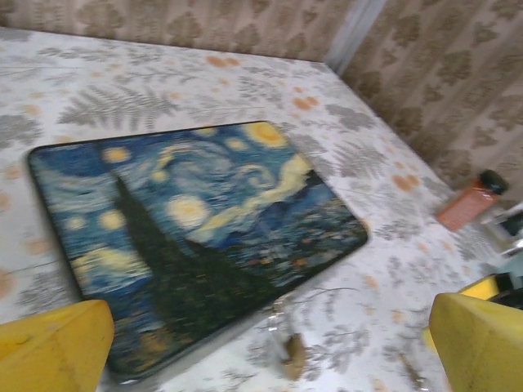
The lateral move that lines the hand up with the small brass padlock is 1.9 centimeters right.
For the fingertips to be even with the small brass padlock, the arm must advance 11.6 centimeters.
